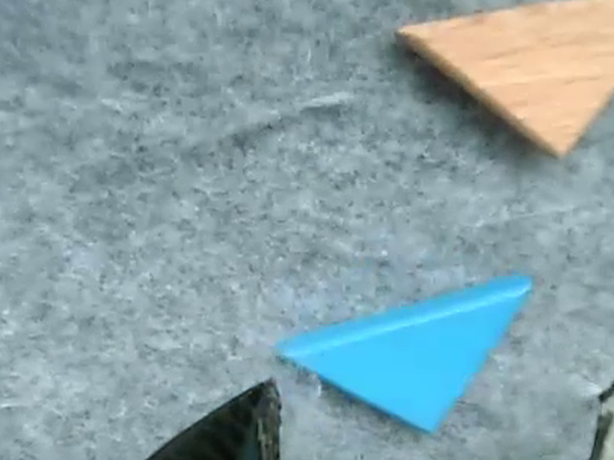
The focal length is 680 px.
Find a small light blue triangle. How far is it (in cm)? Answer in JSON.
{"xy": [412, 350], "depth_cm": 12.8}
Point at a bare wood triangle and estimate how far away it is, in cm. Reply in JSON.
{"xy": [551, 55], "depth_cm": 10.9}
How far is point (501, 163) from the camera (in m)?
0.123
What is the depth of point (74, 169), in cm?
12.5
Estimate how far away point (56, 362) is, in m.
0.137
